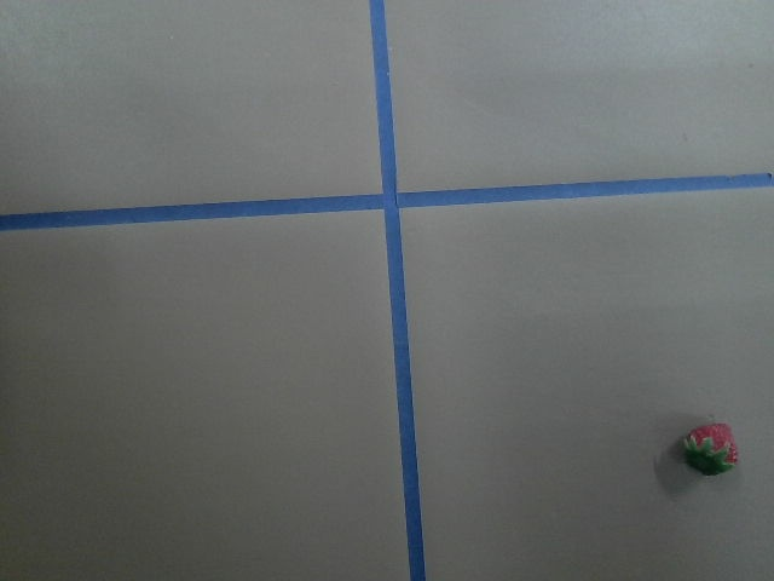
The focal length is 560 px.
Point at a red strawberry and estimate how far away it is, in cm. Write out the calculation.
Location: (710, 447)
Edges: (704, 426), (716, 473)
Apparent size = √((716 − 704)² + (473 − 426)²) = 49 px
Real size ≈ 2.9 cm
Distance from the camera = focal length × real size / apparent size = 560 × 2.9 / 49 = 33.1 cm
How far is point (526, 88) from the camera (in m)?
0.38
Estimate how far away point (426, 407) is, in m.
0.36
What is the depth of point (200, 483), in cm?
35.3
